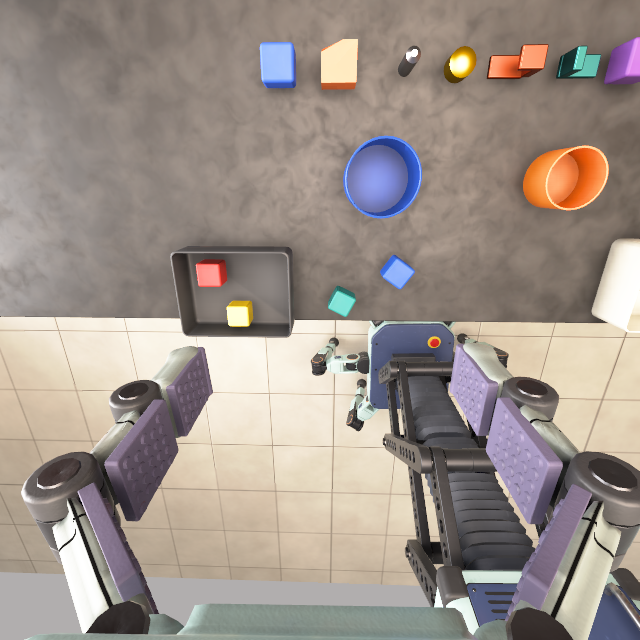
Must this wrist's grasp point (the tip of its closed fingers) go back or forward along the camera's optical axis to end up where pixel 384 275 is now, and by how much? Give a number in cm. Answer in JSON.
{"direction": "forward", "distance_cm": 39.4}

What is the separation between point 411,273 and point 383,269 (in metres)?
0.05

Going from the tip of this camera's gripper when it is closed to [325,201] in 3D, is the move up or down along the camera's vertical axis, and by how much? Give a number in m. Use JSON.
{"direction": "up", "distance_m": 0.206}

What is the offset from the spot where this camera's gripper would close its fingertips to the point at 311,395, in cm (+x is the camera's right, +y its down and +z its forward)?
(-4.7, 35.9, 158.0)

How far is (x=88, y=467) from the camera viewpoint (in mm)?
82

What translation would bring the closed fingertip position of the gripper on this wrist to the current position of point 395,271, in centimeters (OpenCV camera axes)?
(11.3, -9.6, 39.1)

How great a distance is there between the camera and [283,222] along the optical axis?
1.785 ft

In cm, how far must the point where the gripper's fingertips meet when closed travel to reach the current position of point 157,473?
6.8

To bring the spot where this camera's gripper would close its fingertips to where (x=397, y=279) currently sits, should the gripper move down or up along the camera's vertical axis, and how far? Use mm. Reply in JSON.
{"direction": "up", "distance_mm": 85}

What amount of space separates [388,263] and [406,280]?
0.132 feet

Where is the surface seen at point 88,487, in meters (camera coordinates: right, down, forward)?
(-0.053, 0.038, 0.078)

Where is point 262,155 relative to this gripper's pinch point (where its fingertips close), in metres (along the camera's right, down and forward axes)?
(-0.090, -0.267, 0.371)

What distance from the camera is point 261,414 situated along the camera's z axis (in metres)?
1.77

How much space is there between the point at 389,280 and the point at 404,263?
34 millimetres

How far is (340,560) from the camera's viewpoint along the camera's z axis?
2156mm

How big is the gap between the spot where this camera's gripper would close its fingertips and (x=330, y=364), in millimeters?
1230

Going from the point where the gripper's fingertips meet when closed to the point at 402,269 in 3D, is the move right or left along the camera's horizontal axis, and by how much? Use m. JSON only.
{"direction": "right", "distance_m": 0.124}

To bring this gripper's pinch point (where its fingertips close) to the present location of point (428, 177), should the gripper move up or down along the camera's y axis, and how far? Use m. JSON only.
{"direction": "up", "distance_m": 0.236}

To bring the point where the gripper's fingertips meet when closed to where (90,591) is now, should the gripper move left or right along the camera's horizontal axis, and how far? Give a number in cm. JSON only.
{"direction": "left", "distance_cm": 4.6}

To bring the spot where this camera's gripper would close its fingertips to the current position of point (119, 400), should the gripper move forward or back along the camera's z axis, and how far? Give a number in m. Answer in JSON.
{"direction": "back", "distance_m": 0.033}
